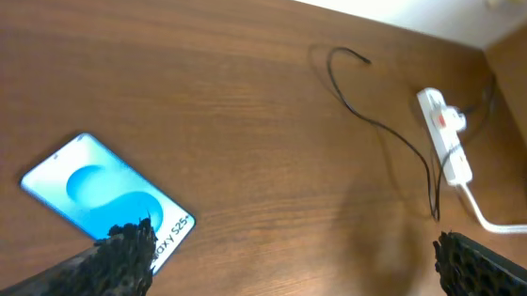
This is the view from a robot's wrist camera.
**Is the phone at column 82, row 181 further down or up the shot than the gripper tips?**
Up

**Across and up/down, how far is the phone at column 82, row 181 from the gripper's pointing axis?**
0.225 m left and 0.104 m down

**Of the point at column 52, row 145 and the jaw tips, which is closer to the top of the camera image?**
The point at column 52, row 145

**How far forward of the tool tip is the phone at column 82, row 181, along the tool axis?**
0.188 m

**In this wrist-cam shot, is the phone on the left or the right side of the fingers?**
Left

